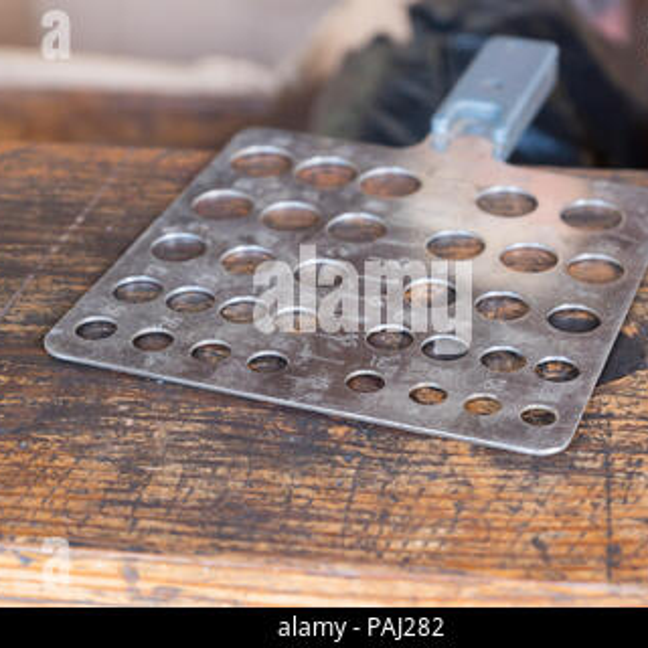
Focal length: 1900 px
Side to side, the width of the metal handle is about 1.2 in.
At its longest, the round hole in metal plate at pixel [592, 215] measures roughly 0.8 in.
The Euclidean distance from the metal handle at pixel [499, 94] to the stainless steel tool at pixel [391, 215] measures 3.3 in.
